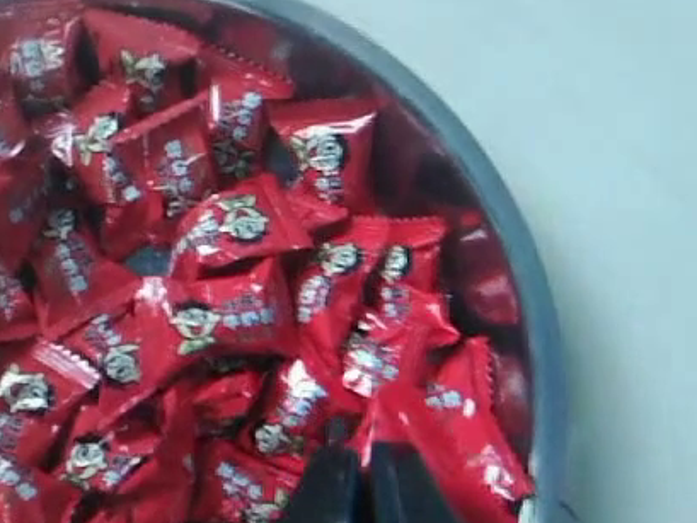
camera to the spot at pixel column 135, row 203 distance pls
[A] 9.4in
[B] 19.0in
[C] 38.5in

A

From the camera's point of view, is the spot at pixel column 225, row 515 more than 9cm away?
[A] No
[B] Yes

B

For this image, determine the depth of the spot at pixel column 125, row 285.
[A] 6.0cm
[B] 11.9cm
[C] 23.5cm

C

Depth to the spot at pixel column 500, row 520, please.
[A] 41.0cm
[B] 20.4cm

B

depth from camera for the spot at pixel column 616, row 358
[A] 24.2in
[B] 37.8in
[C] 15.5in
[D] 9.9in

D

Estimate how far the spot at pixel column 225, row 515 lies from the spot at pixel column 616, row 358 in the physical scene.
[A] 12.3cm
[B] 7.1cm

A

